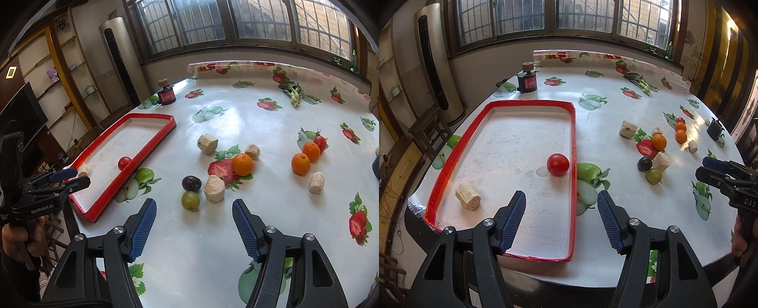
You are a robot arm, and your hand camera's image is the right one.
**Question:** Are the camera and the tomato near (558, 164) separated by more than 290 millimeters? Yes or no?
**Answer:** no

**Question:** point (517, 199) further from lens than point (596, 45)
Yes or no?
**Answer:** no

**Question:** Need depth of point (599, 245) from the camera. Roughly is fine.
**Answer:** around 155 millimeters

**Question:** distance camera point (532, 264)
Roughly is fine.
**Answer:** around 138 millimeters

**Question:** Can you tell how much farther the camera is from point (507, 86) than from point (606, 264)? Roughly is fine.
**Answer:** around 268 millimeters

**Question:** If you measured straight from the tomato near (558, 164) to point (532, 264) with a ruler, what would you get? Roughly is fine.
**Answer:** around 140 millimeters

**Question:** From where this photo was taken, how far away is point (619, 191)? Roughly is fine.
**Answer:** around 206 millimeters

